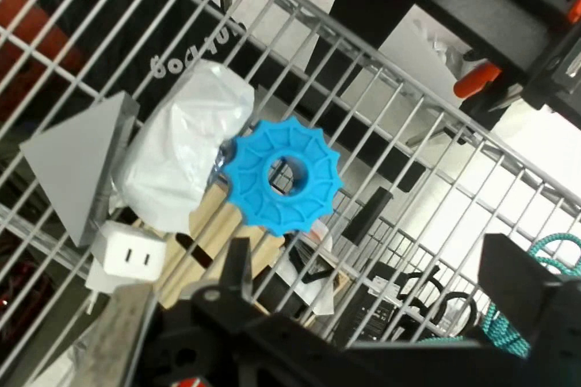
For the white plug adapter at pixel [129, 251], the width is 1.3 inches.
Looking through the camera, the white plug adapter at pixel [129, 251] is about 10.9 inches away.
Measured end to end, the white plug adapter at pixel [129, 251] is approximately 1.9 inches.
